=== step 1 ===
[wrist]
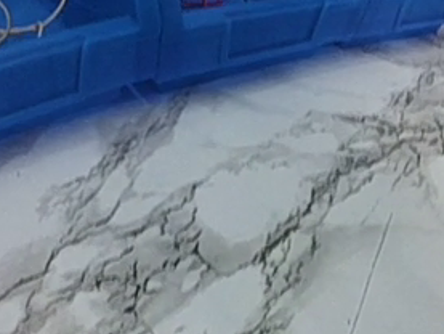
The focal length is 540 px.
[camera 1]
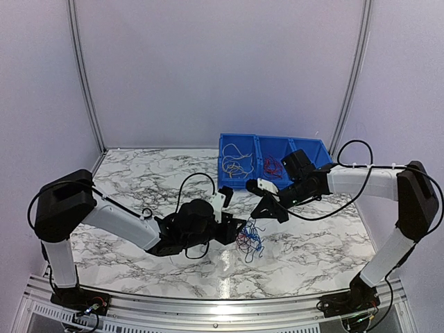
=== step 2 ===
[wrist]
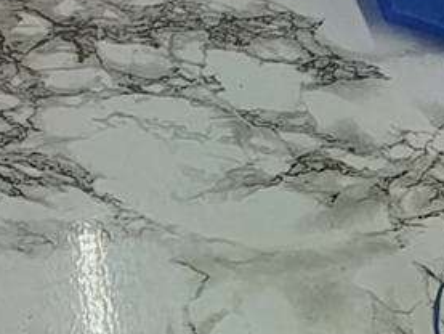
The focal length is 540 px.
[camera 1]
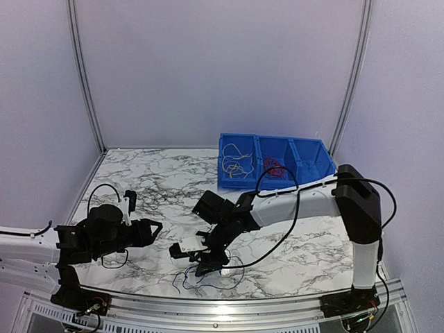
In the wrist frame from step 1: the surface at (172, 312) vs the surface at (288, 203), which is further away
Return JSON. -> {"value": "surface at (288, 203)"}
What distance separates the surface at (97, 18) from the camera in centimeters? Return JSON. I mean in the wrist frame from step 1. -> {"value_cm": 29.7}
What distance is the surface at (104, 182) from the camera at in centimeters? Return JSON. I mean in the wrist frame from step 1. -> {"value_cm": 26.2}
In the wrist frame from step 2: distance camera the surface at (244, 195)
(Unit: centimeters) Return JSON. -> {"value_cm": 24.9}
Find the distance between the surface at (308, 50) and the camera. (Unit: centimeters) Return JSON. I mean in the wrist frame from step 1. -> {"value_cm": 33.8}
